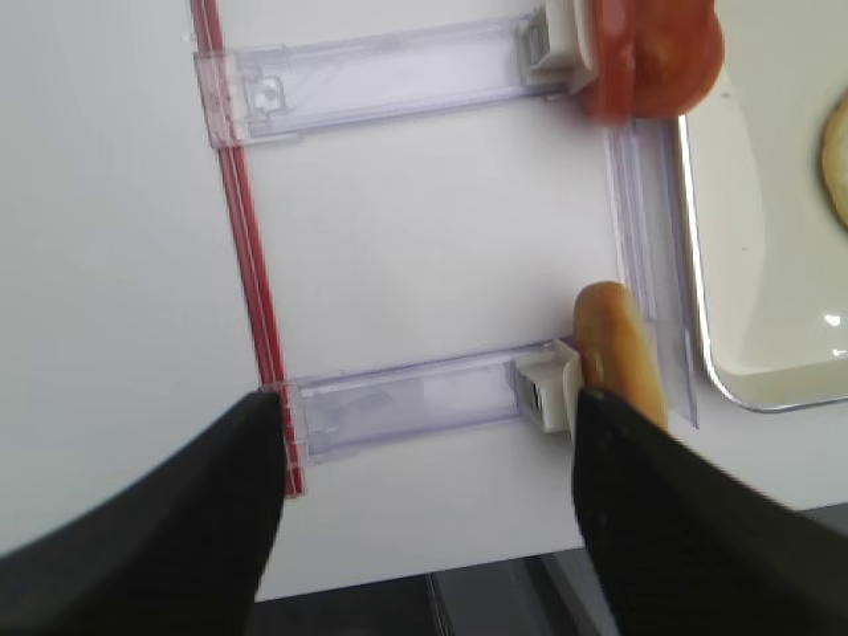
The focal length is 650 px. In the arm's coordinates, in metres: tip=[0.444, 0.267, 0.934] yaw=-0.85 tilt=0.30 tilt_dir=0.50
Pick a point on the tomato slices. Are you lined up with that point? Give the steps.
Tomato slices: pixel (656, 54)
Where the gripper would land: (399, 318)
Error right in the image ≈ 0.093 m
Error up in the image ≈ 0.101 m
Image right, in the arm's axes = (cos(yaw), sin(yaw)) = (cos(-0.85), sin(-0.85)) = (0.660, -0.751)
Image up, in the arm's axes = (-sin(yaw), cos(yaw)) = (0.751, 0.660)
Move = error right × image right + error up × image up = 0.093 × (0.660, -0.751) + 0.101 × (0.751, 0.660) = (0.137, -0.003) m
Goal = tip + move = (0.444, 0.267) + (0.137, -0.003) = (0.581, 0.264) m
Length of the move = √(0.137² + (-0.003)²) = 0.137 m
Lined up (within 0.02 m)? 0.137 ≥ 0.02, so no
